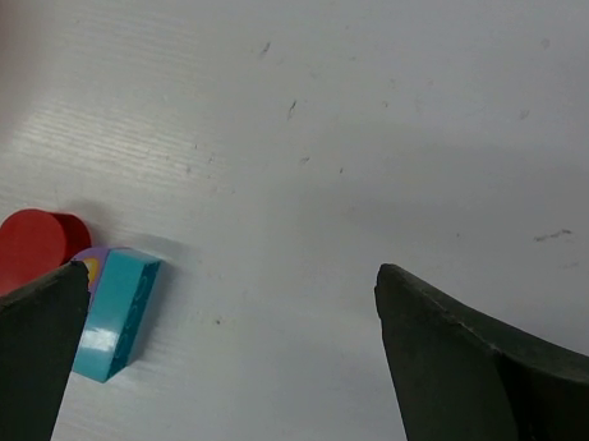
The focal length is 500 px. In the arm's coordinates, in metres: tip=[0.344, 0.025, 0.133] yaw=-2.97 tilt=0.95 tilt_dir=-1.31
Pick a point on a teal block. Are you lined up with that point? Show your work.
Teal block: pixel (128, 275)
Where the gripper would land, going straight down: (266, 262)
Error right in the image: about -0.066 m
Error up in the image: about -0.006 m
Image right, in the arm's axes = (cos(yaw), sin(yaw)) = (cos(-2.97), sin(-2.97)) = (-0.985, -0.171)
Image up, in the arm's axes = (-sin(yaw), cos(yaw)) = (0.171, -0.985)
Move = error right * image right + error up * image up = -0.066 * (-0.985, -0.171) + (-0.006) * (0.171, -0.985) = (0.064, 0.017) m
Target = tip + move = (0.344, 0.025) + (0.064, 0.017) = (0.408, 0.042) m
Length of the move = sqrt(0.064^2 + 0.017^2) = 0.066 m
Lined up (within 0.02 m)? 0.066 >= 0.02, so no
